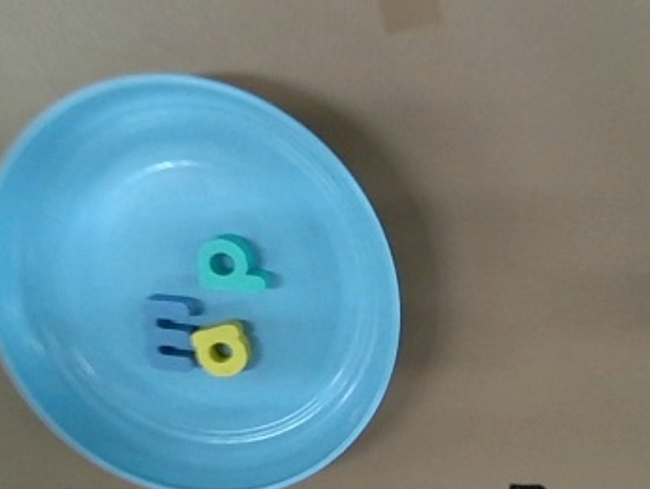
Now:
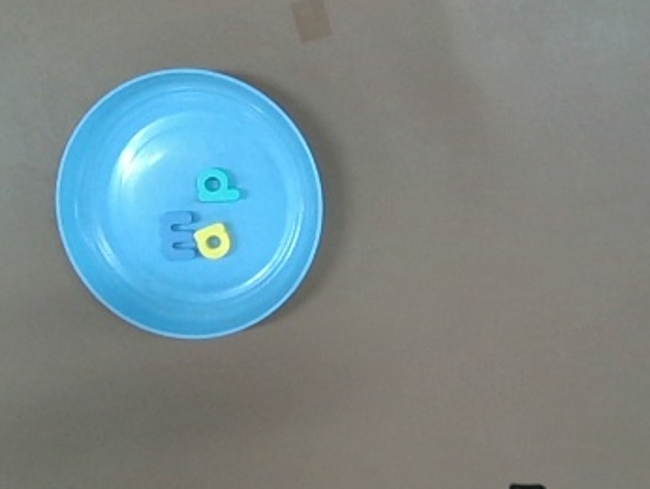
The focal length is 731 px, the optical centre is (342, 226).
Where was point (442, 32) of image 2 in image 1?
out of view
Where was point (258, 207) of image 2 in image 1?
[296, 306]
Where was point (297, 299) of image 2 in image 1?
[350, 448]
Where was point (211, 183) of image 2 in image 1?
[220, 262]
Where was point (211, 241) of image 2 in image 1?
[218, 350]
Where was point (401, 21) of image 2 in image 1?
[574, 4]
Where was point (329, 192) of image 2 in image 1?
[415, 292]
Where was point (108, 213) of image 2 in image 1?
[61, 287]
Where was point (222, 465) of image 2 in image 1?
out of view
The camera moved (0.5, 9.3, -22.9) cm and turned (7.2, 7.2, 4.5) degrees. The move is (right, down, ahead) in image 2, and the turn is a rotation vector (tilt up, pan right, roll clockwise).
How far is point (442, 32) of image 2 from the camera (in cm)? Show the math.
In image 1: out of view, so can't triangulate
Depth ≈ 52.7 cm
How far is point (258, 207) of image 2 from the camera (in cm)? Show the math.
In image 1: (296, 306)
Lens distortion: small
Without the rotation = (296, 306) rotated by (-7.2, -7.2, -4.5) degrees = (211, 410)
Parallax in y = 410 - 207 = 203 px
Pixels from centre = 410 - 226 = 184 px
Depth = (focal length · move down - pixels from centre · move ahead) / parallax = (731 · 9.3 - 184 · (-22.9)) / 203 = (6798.3 - (-4213.6)) / 203 = 11011.9 / 203 = 54.2 cm
